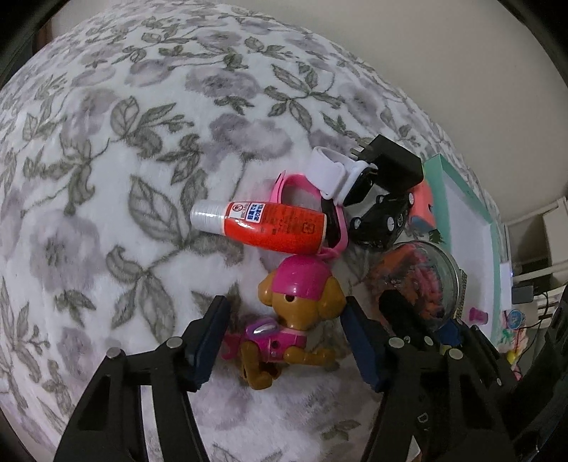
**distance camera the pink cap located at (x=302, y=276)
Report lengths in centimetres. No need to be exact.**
11 cm.

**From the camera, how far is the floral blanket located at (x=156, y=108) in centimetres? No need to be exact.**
13 cm.

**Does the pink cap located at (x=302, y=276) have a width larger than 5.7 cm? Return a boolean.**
False

